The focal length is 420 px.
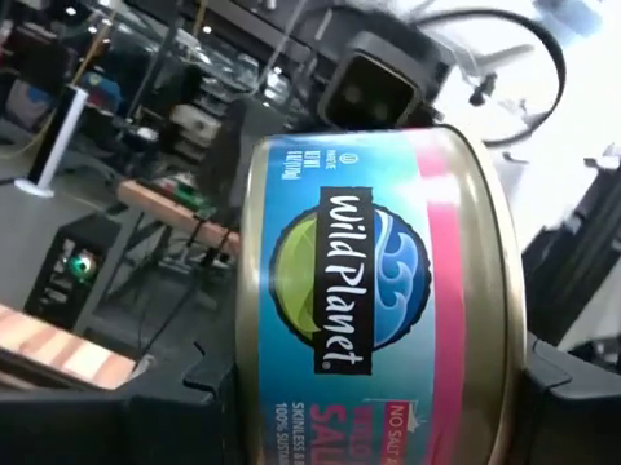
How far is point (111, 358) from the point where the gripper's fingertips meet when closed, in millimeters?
691

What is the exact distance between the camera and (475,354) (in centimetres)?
7.0

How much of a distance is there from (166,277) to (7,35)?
8.712 feet

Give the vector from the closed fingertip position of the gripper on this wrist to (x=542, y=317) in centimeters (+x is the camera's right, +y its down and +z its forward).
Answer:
(28.6, 8.8, 42.2)

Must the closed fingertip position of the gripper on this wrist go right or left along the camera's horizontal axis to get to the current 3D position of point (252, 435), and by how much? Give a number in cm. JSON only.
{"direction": "left", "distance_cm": 2.0}

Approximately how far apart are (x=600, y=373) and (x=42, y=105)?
4.968 m

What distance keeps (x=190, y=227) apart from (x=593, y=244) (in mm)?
1508

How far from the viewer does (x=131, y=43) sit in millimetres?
4006

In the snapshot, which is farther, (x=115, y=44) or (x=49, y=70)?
(x=115, y=44)

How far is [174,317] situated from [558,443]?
7.861 feet

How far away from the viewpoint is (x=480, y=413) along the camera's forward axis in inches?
2.77

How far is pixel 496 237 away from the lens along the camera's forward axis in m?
0.075

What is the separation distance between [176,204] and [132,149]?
271.9 centimetres

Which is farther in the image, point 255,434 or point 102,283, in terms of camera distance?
point 102,283

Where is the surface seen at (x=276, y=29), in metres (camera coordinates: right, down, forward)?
(-0.311, -1.838, 3.779)

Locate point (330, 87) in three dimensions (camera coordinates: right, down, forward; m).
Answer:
(0.011, -0.079, 0.228)

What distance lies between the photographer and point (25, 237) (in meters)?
2.683

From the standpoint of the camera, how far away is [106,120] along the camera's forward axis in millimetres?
4088

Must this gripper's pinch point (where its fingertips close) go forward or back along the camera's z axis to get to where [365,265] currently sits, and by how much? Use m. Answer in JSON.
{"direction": "back", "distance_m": 0.033}

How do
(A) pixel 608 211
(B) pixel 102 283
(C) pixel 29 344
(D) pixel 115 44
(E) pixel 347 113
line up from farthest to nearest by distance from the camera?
(D) pixel 115 44 → (B) pixel 102 283 → (C) pixel 29 344 → (A) pixel 608 211 → (E) pixel 347 113

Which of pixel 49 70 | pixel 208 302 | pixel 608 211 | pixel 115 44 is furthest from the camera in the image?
pixel 115 44

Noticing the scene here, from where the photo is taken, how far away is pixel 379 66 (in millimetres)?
219

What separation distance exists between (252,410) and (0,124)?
5148 millimetres

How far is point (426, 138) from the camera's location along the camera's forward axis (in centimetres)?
9.2

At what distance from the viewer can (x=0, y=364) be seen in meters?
0.541

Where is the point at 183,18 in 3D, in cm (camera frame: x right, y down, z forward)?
(-120.8, -202.8, 395.2)

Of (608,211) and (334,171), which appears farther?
(608,211)
